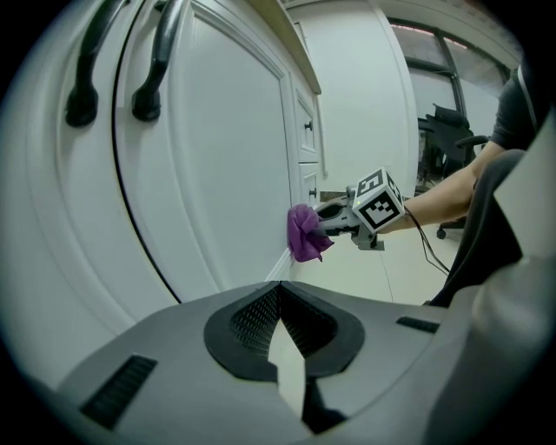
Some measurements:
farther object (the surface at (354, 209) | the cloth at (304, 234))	the cloth at (304, 234)
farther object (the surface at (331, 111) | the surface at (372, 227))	the surface at (331, 111)
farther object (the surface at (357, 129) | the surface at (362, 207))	the surface at (357, 129)
